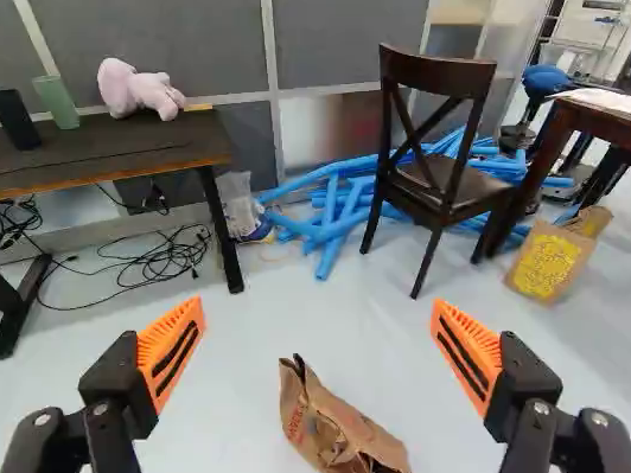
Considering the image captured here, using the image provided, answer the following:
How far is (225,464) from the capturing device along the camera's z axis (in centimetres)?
78.6

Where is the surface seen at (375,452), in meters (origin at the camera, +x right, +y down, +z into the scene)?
(0.128, 0.461, 0.582)

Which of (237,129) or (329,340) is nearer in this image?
(329,340)

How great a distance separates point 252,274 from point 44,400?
0.842 m

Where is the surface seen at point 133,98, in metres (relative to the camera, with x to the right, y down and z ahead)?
(-0.700, -0.528, 1.106)

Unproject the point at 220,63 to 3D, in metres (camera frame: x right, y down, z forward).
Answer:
(-0.426, -0.773, 1.291)

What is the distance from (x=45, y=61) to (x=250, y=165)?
897 millimetres

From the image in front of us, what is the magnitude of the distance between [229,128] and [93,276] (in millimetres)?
986

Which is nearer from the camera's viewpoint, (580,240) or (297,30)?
(580,240)

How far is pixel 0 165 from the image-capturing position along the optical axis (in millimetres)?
821

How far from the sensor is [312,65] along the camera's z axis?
143.9 cm

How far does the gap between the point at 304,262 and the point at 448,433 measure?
35.04 inches

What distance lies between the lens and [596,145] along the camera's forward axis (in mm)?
2494

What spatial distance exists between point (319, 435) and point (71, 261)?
152.3 cm

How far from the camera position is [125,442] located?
0.092 metres

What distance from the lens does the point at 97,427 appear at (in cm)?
9.6

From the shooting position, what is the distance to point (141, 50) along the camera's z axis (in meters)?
1.156

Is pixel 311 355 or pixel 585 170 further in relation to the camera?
pixel 585 170

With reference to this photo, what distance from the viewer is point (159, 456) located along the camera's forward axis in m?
0.799

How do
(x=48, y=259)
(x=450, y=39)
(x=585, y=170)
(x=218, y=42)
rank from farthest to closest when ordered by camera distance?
(x=585, y=170)
(x=450, y=39)
(x=48, y=259)
(x=218, y=42)

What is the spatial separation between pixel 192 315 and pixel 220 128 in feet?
3.427

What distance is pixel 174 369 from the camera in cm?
13.9

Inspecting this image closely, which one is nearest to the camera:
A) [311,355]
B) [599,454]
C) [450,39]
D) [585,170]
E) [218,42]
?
[599,454]
